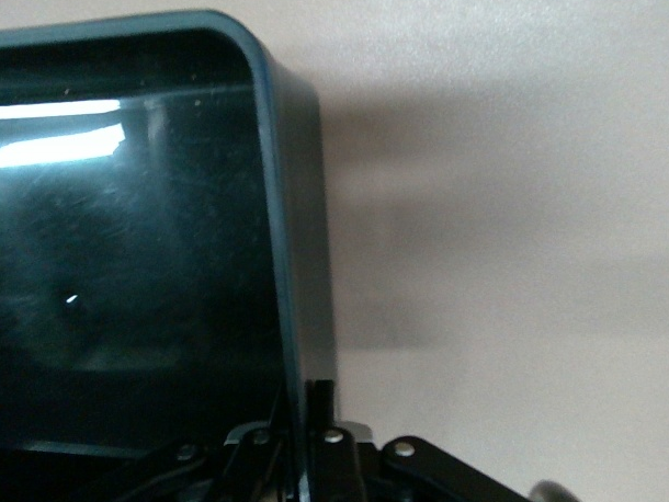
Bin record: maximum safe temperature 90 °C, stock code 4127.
Q: Say how far the spot seen at 294,259 is from pixel 457,331. (in cm)
A: 12.7
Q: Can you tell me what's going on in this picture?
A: A black gripper is at the edge of a dark, shiny container with a rounded corner, which sits against a plain pale surface.
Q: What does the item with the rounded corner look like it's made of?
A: Dark, glossy plastic
Q: i need the depth for the spot seen at 294,259
(in cm)
A: 12.3
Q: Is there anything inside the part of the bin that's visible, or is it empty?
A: It looks empty, with just reflections
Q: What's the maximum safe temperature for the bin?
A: 90 °C
